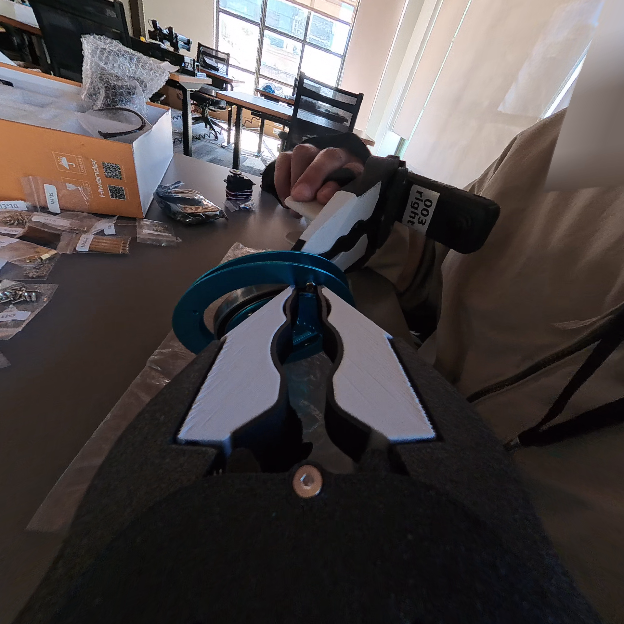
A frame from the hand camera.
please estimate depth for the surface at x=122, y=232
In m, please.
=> 0.31 m.
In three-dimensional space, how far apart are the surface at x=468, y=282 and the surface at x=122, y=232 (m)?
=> 0.41 m.
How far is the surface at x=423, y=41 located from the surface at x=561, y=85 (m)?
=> 3.00 m.
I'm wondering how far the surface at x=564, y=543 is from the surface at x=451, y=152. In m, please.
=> 3.58 m.
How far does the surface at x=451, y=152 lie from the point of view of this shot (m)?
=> 2.88 m.
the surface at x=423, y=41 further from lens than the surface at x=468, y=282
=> Yes.
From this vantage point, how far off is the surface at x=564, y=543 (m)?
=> 0.16 m.
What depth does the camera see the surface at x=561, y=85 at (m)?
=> 1.83 m.
